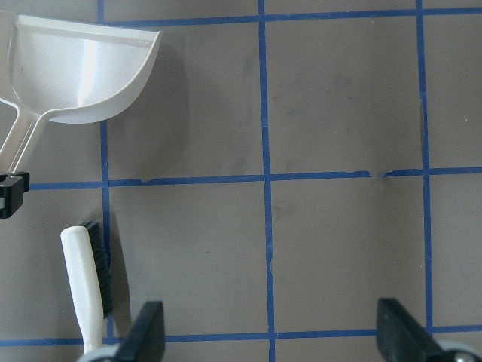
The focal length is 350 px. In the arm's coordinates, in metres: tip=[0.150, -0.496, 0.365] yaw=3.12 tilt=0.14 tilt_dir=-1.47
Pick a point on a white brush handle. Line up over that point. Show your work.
White brush handle: pixel (76, 241)
Going straight down, the gripper lands at: (256, 231)
Error right in the image ≈ -0.246 m
Error up in the image ≈ -0.005 m
Image right, in the arm's axes = (cos(yaw), sin(yaw)) = (cos(3.12), sin(3.12)) = (-1.000, 0.022)
Image up, in the arm's axes = (-sin(yaw), cos(yaw)) = (-0.022, -1.000)
Move = error right × image right + error up × image up = -0.246 × (-1.000, 0.022) + (-0.005) × (-0.022, -1.000) = (0.246, 0.000) m
Target = tip + move = (0.150, -0.496) + (0.246, 0.000) = (0.396, -0.496) m
Distance to move = √(0.246² + 0.000²) = 0.246 m
Lined up to begin with (within 0.02 m)? 0.246 ≥ 0.02, so no
